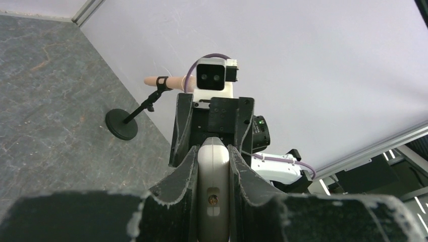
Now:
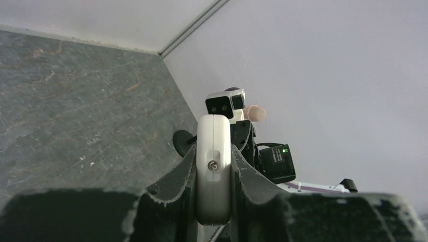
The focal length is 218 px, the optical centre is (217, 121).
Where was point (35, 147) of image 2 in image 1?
out of view
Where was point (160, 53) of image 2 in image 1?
[74, 20]
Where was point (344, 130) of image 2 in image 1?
[279, 91]
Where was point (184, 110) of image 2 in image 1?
[116, 86]
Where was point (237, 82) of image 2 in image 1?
[171, 50]
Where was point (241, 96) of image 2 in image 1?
moved
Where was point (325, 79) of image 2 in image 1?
[259, 41]
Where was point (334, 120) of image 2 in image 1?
[270, 82]
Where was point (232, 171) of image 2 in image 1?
on the gripper
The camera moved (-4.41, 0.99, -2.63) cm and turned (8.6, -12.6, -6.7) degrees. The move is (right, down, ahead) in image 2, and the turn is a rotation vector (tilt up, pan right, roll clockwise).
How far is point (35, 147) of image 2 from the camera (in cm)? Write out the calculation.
Match in image 1: out of view, so can't triangulate
Depth ~ 41.9 cm
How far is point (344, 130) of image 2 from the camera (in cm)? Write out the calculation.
Match in image 1: (279, 91)
Lens distortion: small
Without the rotation = (279, 91) rotated by (-8.6, 12.6, 6.7) degrees = (336, 134)
Parallax in x = 336 - 344 = -8 px, too small to triangulate
Depth ~ 75.6 cm
